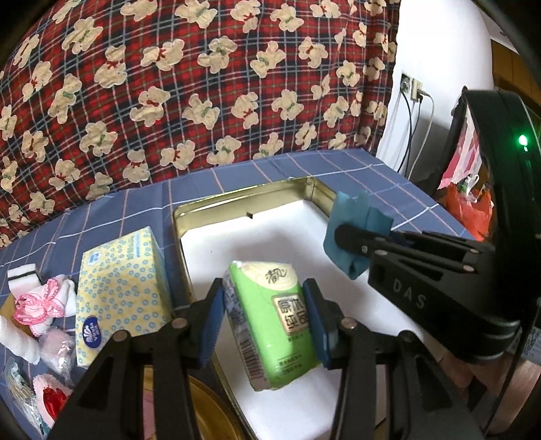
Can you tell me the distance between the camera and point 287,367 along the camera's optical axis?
0.262 feet

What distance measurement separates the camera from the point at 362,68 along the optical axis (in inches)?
14.90

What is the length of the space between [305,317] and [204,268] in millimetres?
141

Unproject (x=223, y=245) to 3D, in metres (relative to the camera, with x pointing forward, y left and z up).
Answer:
(0.238, 0.048, -0.016)

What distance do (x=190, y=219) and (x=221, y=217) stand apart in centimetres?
4.1

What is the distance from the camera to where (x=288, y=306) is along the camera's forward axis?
100 millimetres

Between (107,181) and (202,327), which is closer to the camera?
(202,327)

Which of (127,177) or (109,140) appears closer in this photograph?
(109,140)

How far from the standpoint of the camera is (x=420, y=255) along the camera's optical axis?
0.079 metres

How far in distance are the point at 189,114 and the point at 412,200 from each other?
1.552ft

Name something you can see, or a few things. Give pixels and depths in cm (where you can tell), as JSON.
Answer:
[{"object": "gold tin", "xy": [243, 196], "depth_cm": 25.9}, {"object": "green tissue pack", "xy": [271, 322], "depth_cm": 9.0}, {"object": "blue checked tablecloth", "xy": [354, 170], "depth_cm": 43.3}, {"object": "white sponge", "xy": [21, 276]}, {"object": "yellow tissue box", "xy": [121, 284], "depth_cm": 13.7}]

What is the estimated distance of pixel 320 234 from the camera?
25.7 cm

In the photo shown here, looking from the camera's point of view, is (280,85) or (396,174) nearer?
(280,85)

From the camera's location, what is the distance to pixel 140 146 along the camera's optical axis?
30.5cm

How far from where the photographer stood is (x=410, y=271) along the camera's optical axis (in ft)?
0.223

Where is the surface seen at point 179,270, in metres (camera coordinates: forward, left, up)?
(0.218, 0.097, -0.045)

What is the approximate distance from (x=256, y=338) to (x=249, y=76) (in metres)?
0.415

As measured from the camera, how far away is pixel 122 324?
11.4 cm
